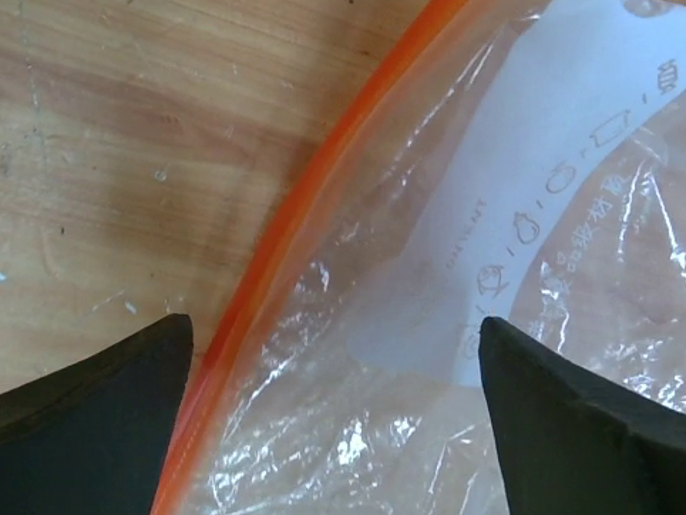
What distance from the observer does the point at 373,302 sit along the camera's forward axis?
18.3cm

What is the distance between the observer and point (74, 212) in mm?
156

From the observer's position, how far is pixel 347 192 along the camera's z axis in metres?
0.17

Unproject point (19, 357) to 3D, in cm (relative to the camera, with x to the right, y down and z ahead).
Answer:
(-9.3, 2.9, 16.1)

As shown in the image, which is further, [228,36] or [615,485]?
[228,36]

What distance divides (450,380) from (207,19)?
14.1 cm

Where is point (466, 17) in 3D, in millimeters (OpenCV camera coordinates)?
(37, -72, 166)

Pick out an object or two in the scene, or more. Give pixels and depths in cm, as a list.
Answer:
- zipper (278,228): 17.1 cm

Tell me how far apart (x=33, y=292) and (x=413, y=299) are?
0.11m

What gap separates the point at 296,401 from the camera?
0.19 meters

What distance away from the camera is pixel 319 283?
17.7cm

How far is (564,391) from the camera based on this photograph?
0.303 ft

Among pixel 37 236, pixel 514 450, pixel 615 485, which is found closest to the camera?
pixel 615 485

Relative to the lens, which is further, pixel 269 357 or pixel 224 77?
pixel 269 357

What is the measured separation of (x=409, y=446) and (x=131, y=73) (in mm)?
153

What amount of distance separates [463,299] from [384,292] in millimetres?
28

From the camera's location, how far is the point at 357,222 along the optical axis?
6.90 inches

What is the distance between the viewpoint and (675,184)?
0.20 m
